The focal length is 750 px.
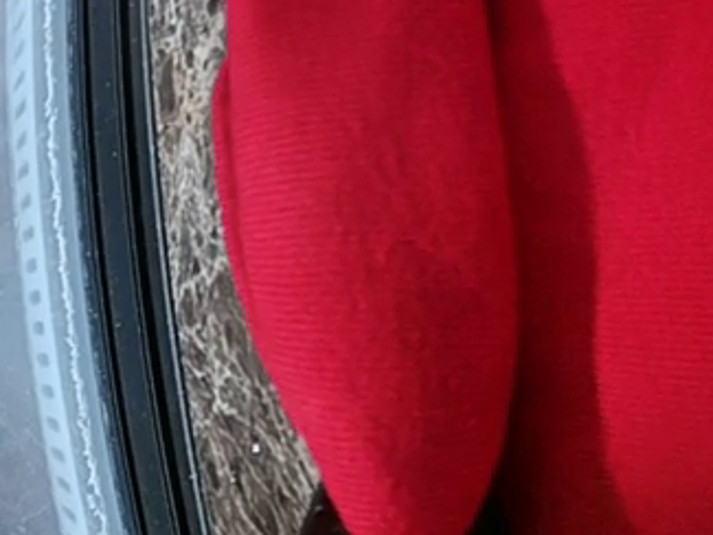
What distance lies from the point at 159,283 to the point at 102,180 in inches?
1.70

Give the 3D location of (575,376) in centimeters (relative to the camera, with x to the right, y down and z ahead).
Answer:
(2.2, 1.1, 7.2)

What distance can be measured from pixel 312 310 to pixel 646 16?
42 millimetres

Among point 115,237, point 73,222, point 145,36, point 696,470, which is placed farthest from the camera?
point 73,222

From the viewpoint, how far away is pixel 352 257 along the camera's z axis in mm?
68

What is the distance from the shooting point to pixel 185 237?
0.153m

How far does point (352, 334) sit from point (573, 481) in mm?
28

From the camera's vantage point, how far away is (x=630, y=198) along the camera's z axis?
6.7 centimetres

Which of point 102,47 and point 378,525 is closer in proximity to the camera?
point 378,525

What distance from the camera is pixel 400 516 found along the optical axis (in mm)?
66

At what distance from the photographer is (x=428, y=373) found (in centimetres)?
6.7

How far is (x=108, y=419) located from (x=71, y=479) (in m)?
0.048

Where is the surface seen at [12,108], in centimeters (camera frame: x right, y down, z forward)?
(-12.9, -5.8, 25.7)

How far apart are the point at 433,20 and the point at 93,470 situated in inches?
7.22

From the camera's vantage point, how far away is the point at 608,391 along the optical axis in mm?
70

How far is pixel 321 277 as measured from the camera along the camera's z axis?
69mm

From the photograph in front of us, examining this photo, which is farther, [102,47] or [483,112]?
[102,47]

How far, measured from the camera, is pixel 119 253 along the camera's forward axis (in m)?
0.183

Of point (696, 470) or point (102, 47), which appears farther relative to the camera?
point (102, 47)

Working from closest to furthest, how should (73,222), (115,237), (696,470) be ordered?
(696,470)
(115,237)
(73,222)

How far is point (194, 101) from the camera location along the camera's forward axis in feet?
0.476

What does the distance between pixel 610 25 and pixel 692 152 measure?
0.049ft

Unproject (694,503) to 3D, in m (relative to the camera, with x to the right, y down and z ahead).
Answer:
(0.031, 0.022, 0.064)
